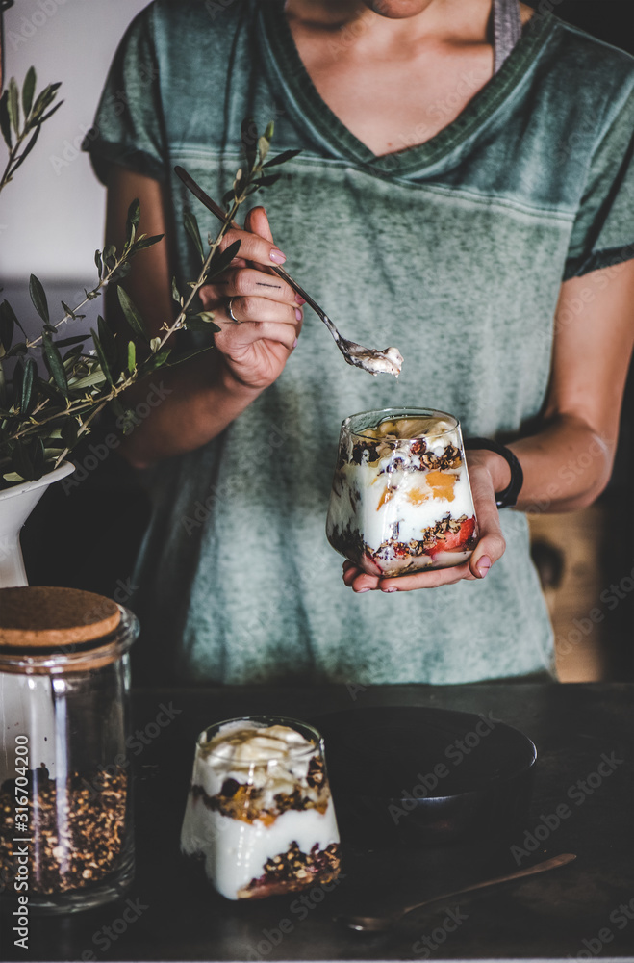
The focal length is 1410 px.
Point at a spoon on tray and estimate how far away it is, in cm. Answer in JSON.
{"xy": [399, 914], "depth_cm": 76.3}
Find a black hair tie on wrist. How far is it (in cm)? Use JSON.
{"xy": [513, 465], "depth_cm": 105.4}
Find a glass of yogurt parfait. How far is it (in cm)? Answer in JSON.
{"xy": [262, 808], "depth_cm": 74.8}
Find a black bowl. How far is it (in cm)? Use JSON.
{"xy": [426, 773], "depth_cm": 83.1}
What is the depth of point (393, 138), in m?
1.11
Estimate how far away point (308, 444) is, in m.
1.15
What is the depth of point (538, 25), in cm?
112.3
